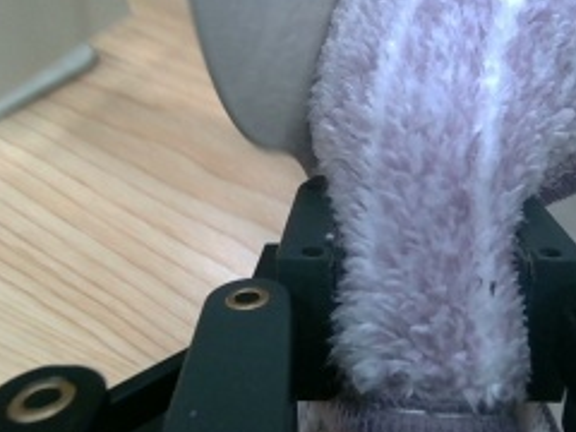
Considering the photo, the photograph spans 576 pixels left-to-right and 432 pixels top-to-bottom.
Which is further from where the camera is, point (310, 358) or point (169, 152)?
point (169, 152)

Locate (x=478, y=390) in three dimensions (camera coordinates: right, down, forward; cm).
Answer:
(2.6, 2.4, 6.9)

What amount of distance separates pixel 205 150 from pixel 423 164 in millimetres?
134

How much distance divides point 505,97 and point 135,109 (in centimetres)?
17.1

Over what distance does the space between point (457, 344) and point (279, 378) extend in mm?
28

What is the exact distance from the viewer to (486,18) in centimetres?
7.8

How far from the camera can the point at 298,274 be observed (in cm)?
7.7

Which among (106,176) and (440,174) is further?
(106,176)

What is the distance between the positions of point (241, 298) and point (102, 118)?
0.163 m

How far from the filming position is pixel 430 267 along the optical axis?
0.247ft

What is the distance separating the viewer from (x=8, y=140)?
21.3 cm

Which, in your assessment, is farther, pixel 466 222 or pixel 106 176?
pixel 106 176

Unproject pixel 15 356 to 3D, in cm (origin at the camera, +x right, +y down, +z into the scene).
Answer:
(-7.5, 3.9, 16.0)

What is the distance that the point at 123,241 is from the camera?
0.180m

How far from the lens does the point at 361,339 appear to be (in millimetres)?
75

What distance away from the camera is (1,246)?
18.3cm

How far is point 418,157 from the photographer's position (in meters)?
0.078

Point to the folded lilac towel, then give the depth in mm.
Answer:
(459, 152), 77 mm
